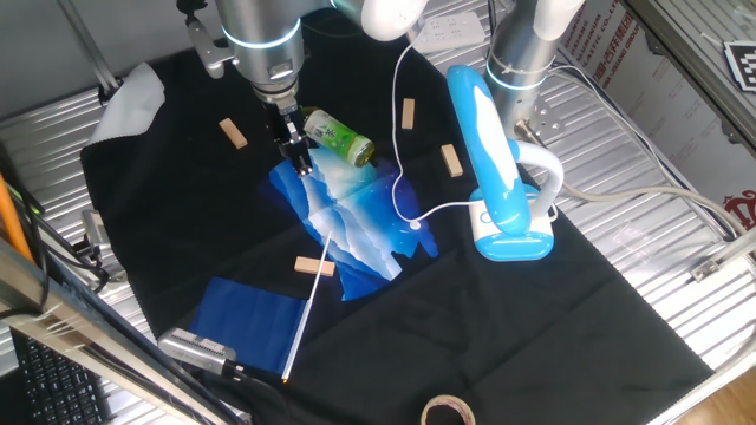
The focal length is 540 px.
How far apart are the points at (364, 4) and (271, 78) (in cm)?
18.4
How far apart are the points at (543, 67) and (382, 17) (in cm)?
53.0
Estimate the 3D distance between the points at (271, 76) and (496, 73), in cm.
52.3
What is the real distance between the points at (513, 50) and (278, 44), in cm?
49.9
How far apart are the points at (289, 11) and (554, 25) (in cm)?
49.9
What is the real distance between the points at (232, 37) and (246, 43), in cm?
2.0
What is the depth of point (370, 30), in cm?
64.3
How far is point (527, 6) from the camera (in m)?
0.919
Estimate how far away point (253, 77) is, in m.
0.740
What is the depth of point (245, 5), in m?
0.627
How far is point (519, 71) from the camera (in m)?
1.044
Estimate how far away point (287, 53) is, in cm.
71.5
